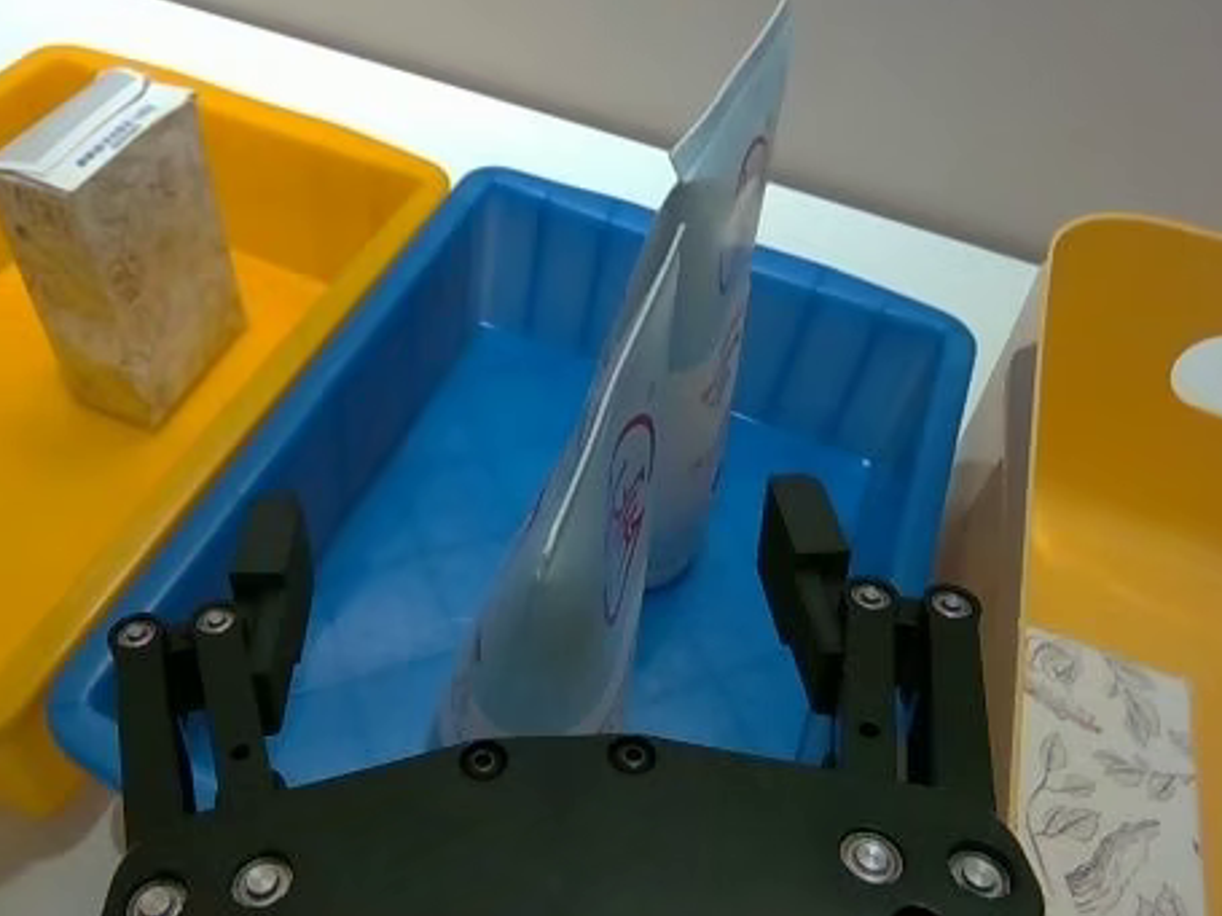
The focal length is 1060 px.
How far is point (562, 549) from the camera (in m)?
0.153
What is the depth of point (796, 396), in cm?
37.9
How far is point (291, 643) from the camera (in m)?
0.164
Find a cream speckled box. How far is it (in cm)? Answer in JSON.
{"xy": [103, 194], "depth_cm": 29.8}
